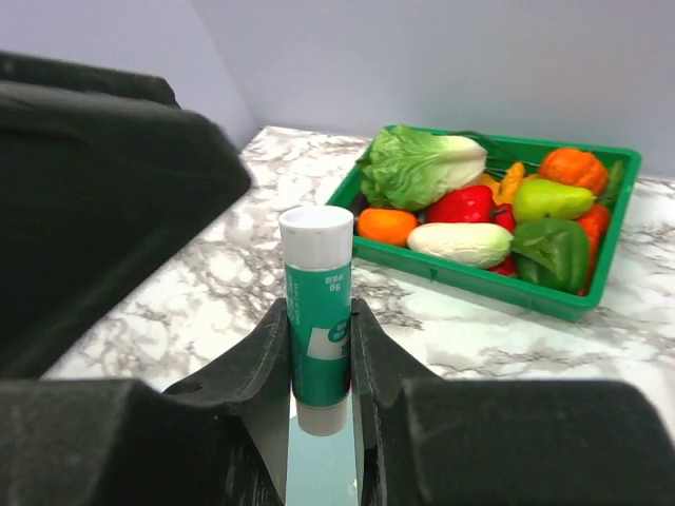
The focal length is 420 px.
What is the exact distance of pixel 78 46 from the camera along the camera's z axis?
0.643 m

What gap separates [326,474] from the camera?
1.453 feet

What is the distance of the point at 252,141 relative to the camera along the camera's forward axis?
91.9cm

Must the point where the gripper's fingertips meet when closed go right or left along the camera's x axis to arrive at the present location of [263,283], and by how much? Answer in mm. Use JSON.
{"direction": "left", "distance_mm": 114}

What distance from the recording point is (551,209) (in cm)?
49.2

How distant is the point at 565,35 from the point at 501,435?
58.5 centimetres

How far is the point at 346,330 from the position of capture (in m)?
0.122

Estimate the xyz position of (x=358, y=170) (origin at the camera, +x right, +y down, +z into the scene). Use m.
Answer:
(0.028, -0.133, 0.647)

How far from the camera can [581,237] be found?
1.493 feet

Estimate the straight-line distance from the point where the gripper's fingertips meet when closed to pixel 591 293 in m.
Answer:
0.372

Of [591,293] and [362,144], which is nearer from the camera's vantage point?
[591,293]

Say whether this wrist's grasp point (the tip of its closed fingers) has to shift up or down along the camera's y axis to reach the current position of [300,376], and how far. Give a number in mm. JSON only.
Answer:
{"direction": "down", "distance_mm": 18}

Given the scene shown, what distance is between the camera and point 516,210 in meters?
0.520

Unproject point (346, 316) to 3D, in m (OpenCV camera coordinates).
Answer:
(0.002, 0.018, 0.120)

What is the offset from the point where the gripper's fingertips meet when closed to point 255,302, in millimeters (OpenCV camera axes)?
(-121, 51, 475)

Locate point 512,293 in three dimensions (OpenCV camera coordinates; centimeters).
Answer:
(19.7, 4.4, 47.3)

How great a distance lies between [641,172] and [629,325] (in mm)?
240

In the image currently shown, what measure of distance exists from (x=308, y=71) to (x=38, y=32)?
1.354ft

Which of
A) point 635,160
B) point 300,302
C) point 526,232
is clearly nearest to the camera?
point 300,302

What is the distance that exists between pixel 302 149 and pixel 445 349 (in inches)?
20.54

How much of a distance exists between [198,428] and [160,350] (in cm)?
63.8

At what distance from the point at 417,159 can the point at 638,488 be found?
538mm

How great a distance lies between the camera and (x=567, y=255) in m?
0.443

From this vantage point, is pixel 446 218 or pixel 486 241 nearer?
pixel 486 241

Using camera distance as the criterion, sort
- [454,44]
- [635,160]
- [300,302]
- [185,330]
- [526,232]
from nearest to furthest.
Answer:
[300,302] → [526,232] → [635,160] → [454,44] → [185,330]

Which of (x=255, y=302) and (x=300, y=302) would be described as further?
(x=255, y=302)

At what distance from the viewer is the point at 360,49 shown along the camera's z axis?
25.75 inches
